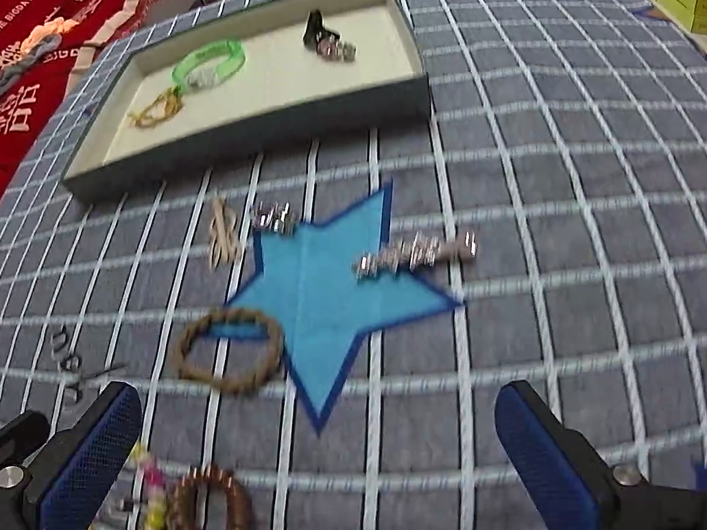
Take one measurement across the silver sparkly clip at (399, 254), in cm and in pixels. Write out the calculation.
Real size ~ 6.3 cm
Opposite edges: (354, 263), (476, 241)
Size in pixels = sqrt((476 - 354)**2 + (263 - 241)**2) = 124 px
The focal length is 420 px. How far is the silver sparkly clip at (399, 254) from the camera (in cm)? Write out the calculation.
Distance from the camera = focal length * real size / size in pixels = 420 * 6.3 / 124 = 21.3 cm
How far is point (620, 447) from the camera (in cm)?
13.0
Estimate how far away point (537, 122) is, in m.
0.231
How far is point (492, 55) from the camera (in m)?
0.279
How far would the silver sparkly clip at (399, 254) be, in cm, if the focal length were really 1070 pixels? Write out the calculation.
Distance from the camera = focal length * real size / size in pixels = 1070 * 6.3 / 124 = 54.4 cm
